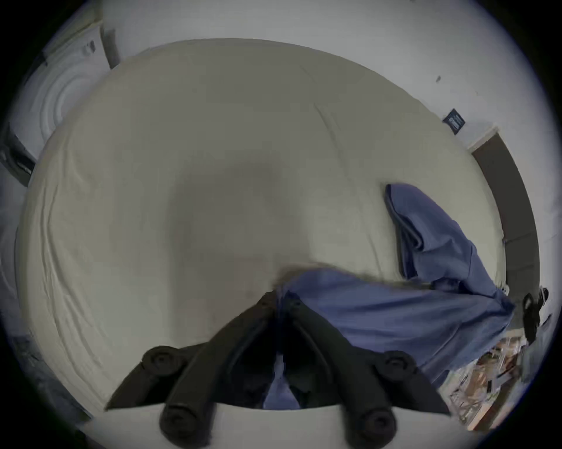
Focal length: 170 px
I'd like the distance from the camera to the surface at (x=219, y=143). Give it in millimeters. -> approx. 148 mm
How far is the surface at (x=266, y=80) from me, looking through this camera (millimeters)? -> approx. 206 mm
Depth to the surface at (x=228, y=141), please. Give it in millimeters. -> approx. 150 mm
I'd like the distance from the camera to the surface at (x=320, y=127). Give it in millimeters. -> approx. 183 mm
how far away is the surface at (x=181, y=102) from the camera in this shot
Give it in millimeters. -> approx. 161 mm
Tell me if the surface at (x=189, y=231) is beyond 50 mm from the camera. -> yes
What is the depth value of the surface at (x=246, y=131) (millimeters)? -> approx. 159 mm
